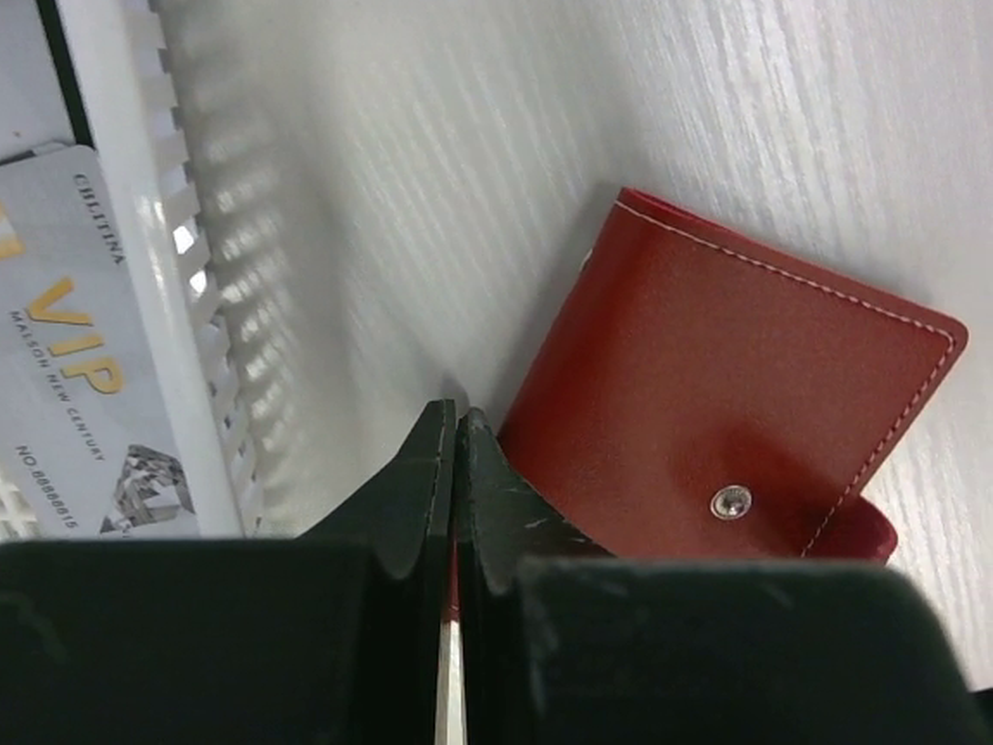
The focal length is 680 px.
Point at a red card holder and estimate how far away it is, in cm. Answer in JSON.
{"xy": [714, 372], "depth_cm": 13.0}
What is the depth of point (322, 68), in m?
0.122
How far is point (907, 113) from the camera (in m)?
0.122
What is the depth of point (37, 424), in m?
0.150
